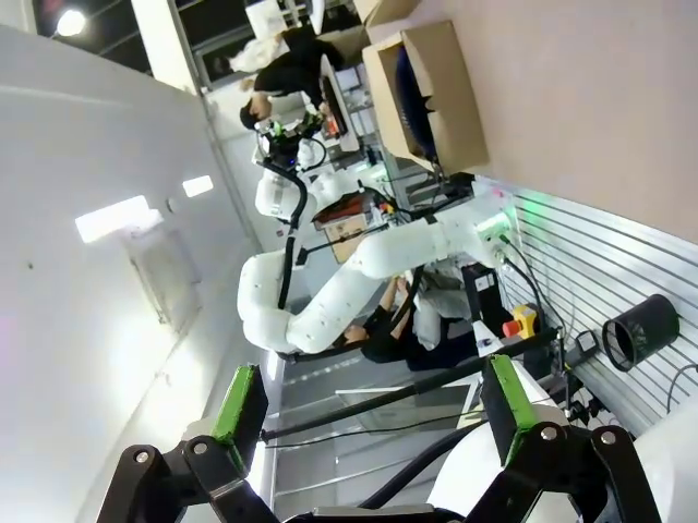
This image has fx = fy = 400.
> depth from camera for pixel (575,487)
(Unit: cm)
Approx. 8.0cm
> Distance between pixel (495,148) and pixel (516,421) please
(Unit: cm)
Approx. 55.2cm
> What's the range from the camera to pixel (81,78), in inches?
Approx. 88.4in
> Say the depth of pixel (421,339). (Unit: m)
Approx. 2.860m
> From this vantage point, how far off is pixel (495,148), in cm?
Approx. 56.7cm
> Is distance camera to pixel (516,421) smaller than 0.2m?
Yes
